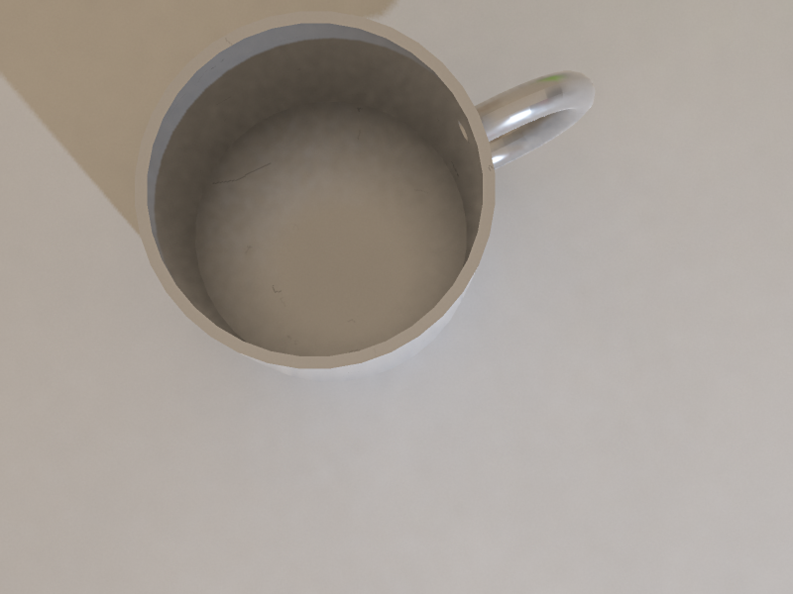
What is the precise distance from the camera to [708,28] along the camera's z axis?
1.911 ft

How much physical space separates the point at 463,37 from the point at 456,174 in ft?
0.159

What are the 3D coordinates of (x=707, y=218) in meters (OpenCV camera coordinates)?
(0.094, -0.024, 0.578)

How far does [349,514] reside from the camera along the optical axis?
57.2 centimetres

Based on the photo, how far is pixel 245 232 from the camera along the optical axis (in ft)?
1.884

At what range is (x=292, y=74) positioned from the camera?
0.528 metres

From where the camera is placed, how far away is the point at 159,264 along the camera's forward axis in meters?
0.462

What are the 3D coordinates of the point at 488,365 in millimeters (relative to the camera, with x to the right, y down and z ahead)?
(28, 21, 575)

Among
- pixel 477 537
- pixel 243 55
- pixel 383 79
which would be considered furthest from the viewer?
pixel 477 537

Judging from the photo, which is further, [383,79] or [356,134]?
[356,134]

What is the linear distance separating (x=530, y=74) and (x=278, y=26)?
135 mm

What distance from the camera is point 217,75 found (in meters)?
0.486

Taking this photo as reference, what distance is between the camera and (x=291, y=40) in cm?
48.4

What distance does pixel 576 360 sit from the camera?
1.887 feet

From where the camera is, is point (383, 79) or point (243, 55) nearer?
point (243, 55)

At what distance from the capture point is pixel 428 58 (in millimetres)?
466

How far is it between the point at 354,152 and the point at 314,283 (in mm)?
41

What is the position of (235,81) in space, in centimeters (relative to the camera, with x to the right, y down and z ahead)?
(-4.3, -5.7, 50.6)

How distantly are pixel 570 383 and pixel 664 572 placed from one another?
6.3 centimetres

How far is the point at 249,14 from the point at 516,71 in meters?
0.084

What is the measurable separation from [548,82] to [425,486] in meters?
0.145

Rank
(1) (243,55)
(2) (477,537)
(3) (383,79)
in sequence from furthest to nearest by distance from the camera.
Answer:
(2) (477,537)
(3) (383,79)
(1) (243,55)

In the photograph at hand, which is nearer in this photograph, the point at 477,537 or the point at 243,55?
the point at 243,55
